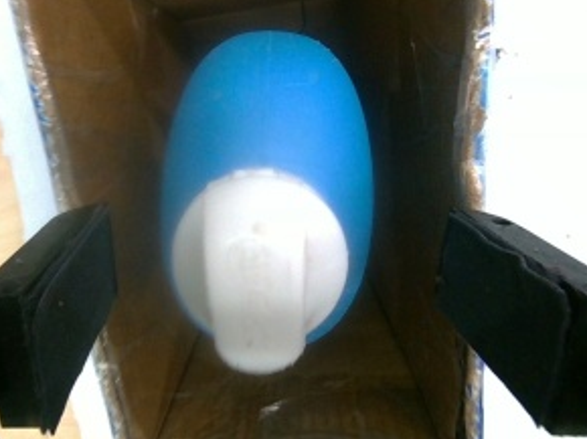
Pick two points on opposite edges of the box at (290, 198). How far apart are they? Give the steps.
True size ≈ 10.0 cm
Edge pixels: (61, 198), (478, 198)
Apparent size = 478 - 61 = 417 px
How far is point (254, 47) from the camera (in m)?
0.107
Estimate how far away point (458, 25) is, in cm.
9.8
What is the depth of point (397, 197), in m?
0.153
